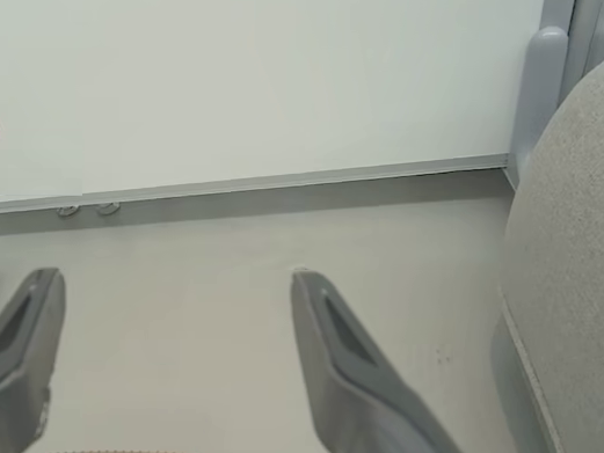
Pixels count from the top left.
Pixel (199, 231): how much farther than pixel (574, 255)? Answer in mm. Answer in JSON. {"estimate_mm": 482}
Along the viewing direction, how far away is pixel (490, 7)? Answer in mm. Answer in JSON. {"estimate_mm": 736}
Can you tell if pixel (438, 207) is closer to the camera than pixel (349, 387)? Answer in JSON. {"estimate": false}
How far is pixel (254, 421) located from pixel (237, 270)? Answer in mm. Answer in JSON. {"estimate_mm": 259}
